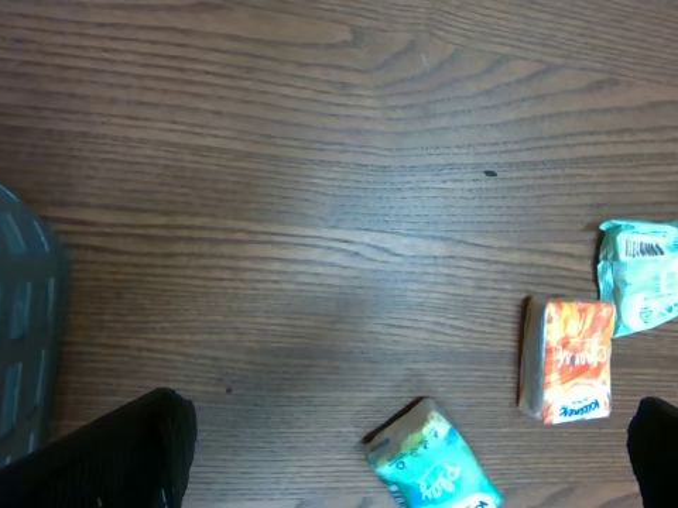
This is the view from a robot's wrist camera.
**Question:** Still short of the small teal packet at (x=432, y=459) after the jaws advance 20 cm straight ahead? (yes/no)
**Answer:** no

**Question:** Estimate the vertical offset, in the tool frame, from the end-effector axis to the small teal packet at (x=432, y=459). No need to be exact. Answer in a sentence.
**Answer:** Go 14 cm down.

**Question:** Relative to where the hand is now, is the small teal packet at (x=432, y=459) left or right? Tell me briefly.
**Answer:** My answer: right.

